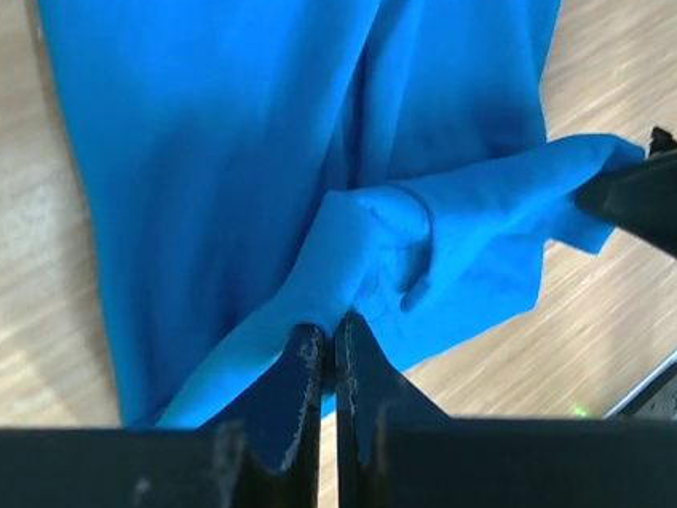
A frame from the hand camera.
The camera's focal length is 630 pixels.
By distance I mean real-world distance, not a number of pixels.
point-to-point distance point (404, 136)–point (56, 334) - 15 cm.
range point (291, 492) to point (253, 186) - 18 cm.
range point (15, 339) to point (497, 107) - 20 cm.
